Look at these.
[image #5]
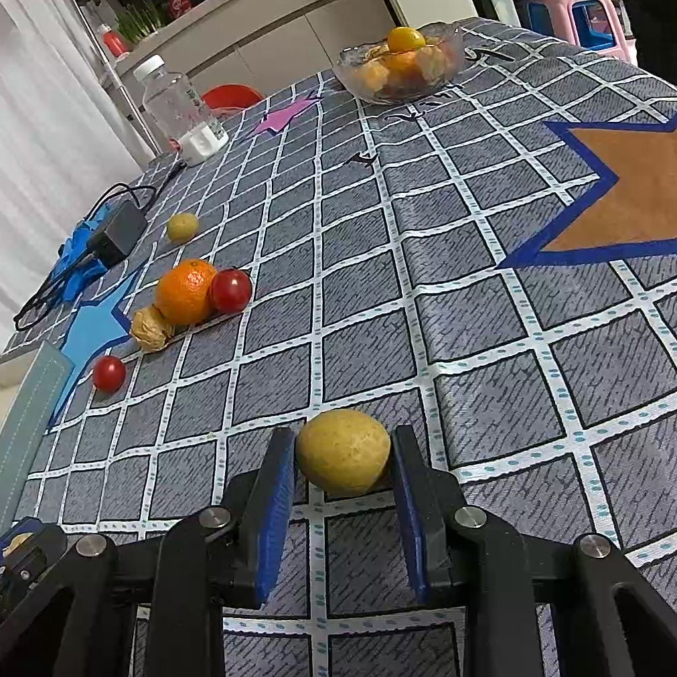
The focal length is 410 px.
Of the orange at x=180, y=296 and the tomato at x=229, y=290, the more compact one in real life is the tomato.
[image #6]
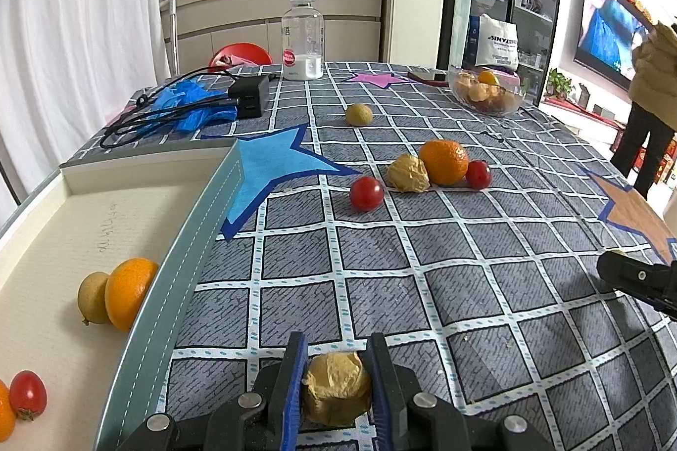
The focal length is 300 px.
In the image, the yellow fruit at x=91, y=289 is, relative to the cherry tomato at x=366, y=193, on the left.
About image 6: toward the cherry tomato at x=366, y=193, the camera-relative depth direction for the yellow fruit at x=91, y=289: farther
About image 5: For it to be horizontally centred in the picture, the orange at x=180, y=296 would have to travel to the right.
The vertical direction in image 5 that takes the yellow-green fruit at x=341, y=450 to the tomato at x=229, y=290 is up.
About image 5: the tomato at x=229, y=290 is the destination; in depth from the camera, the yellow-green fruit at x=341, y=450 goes farther
